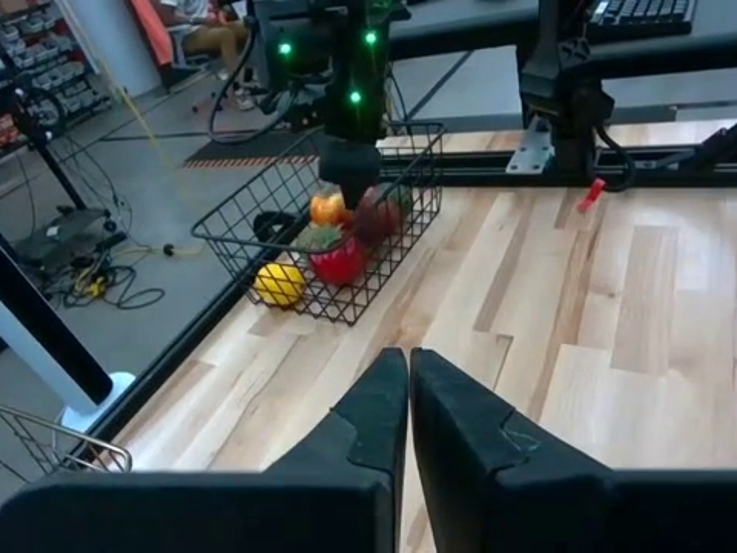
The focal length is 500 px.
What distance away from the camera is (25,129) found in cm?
278.3

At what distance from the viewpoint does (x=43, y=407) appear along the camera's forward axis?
79.72 inches

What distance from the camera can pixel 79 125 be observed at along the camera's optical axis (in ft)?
17.057

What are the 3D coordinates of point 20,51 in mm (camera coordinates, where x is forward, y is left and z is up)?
(4976, 3540, 2287)

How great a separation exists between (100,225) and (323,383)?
327.2cm

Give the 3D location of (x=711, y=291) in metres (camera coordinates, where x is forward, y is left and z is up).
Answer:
(0.469, -0.323, -0.014)

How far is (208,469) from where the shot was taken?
0.458 metres

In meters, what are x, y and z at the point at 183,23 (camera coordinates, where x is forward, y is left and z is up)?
(4.668, 1.754, 2.388)

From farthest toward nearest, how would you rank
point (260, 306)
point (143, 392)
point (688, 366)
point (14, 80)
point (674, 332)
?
point (14, 80) > point (260, 306) > point (143, 392) > point (674, 332) > point (688, 366)

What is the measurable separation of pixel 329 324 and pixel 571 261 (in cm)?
28.0

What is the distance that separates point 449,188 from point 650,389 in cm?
42.6

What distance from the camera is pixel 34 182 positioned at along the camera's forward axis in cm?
411.5

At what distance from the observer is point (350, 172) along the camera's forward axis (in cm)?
50.3

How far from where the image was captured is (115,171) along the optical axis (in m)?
4.240

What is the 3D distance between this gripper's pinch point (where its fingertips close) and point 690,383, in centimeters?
39.0

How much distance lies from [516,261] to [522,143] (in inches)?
9.87

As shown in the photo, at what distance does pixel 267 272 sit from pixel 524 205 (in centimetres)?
34.6

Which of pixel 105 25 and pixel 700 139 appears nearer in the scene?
pixel 700 139

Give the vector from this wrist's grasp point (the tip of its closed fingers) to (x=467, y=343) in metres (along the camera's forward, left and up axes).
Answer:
(0.389, -0.090, -0.047)

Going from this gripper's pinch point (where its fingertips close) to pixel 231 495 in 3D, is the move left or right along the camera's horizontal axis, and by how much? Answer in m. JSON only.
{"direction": "left", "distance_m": 0.018}

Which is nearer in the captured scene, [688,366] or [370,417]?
[370,417]

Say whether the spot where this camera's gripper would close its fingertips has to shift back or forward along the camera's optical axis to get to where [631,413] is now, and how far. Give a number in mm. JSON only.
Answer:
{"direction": "forward", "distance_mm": 284}

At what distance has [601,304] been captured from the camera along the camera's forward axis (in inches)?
19.32

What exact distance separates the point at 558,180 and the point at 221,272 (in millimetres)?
2082

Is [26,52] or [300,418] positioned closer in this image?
[300,418]

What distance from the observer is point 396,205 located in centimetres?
64.8

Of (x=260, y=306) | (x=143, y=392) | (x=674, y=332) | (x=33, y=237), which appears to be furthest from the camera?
(x=33, y=237)
